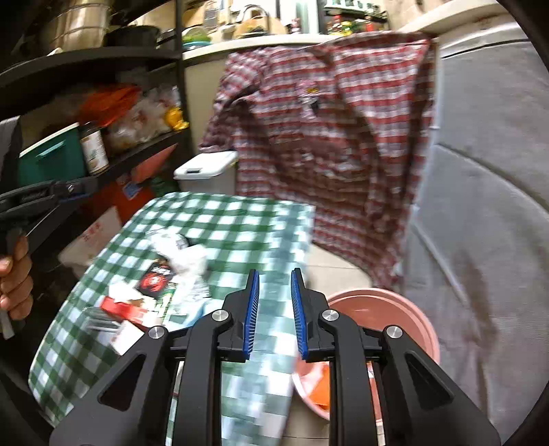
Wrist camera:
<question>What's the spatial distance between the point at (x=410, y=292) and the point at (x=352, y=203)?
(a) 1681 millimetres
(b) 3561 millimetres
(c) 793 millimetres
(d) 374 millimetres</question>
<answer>d</answer>
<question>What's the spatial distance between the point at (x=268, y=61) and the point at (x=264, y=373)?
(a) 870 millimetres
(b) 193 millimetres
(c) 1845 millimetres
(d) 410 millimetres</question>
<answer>a</answer>
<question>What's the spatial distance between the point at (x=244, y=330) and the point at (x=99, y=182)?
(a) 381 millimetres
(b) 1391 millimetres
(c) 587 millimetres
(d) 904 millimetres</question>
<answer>c</answer>
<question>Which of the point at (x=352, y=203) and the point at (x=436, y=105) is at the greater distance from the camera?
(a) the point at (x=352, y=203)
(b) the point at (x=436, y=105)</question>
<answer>a</answer>
